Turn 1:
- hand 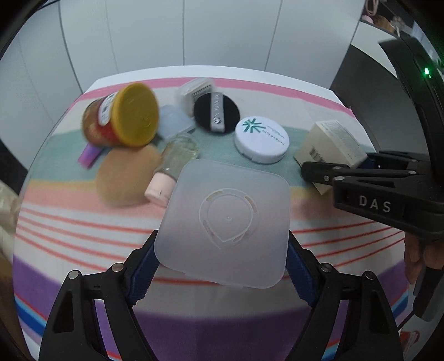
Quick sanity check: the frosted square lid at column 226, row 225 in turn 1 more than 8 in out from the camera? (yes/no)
No.

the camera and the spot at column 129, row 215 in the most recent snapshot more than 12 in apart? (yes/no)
No.

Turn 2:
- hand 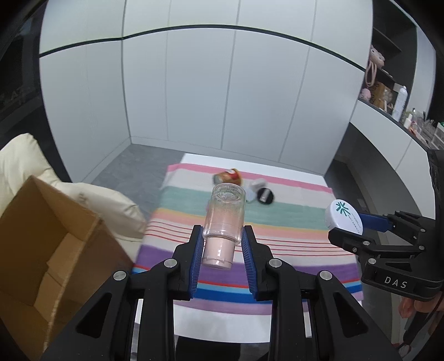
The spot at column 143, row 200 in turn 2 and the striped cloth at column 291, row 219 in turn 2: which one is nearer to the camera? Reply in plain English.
The striped cloth at column 291, row 219 in turn 2 is closer.

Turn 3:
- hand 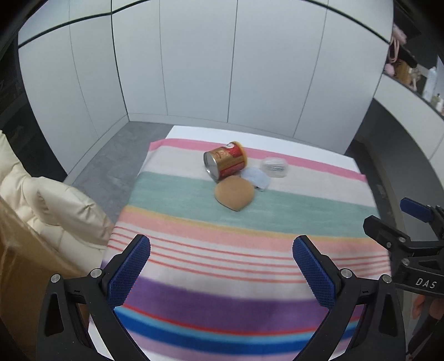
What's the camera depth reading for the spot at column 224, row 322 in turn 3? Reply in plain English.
Its depth is about 6.7 in.

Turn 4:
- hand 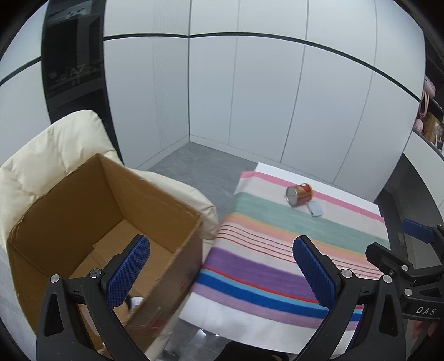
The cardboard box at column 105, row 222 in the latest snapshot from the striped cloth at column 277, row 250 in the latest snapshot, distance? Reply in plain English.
They're about 16.7 in apart.

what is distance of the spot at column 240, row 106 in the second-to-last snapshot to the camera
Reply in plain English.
Close to 39.4 in.

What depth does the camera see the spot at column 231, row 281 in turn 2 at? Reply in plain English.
That's 11.7 in.

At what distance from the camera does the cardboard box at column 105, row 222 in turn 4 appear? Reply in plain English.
It's about 14.1 in away.

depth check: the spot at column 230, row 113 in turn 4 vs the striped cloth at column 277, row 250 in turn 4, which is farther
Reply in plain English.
The spot at column 230, row 113 in turn 4, I'd say.

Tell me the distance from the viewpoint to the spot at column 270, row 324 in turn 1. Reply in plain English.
Its depth is about 3.7 in.

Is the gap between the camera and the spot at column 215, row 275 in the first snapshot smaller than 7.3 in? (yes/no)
Yes.

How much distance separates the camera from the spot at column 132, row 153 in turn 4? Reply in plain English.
Maybe 42.4 in.

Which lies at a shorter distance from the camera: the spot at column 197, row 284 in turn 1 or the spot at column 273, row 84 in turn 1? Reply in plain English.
The nearer one is the spot at column 197, row 284 in turn 1.

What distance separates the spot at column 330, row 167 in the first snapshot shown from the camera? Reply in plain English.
About 4.7 in from the camera.

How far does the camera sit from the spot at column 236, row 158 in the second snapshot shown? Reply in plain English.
Roughly 53.4 in from the viewpoint.

